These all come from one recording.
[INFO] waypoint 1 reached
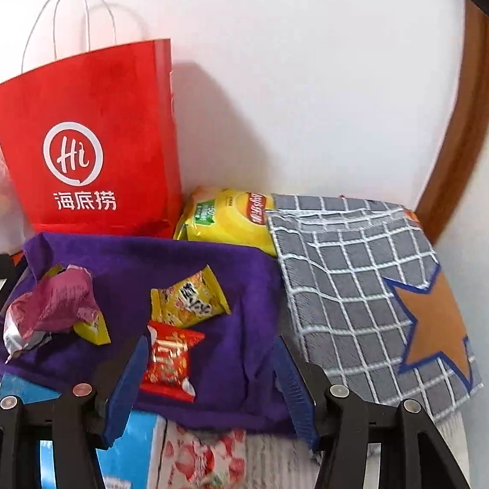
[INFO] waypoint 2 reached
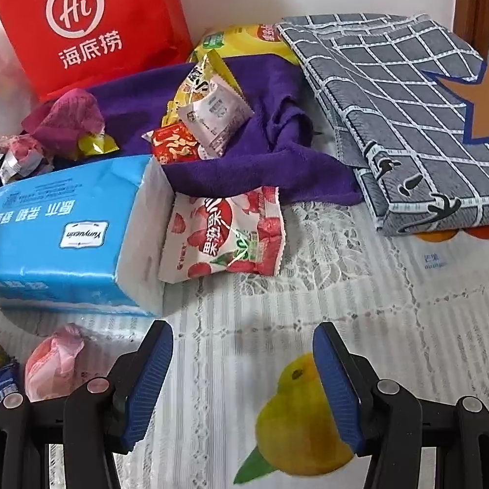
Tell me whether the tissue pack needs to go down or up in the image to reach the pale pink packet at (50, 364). down
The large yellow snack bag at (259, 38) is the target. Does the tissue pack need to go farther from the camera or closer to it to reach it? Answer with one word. farther
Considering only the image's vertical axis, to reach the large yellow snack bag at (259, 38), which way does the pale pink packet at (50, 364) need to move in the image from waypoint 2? up
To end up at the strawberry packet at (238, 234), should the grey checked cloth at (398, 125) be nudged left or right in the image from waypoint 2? left
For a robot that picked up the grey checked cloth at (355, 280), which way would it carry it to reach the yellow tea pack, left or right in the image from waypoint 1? left
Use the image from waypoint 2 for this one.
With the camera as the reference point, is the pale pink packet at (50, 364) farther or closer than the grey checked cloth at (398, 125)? closer
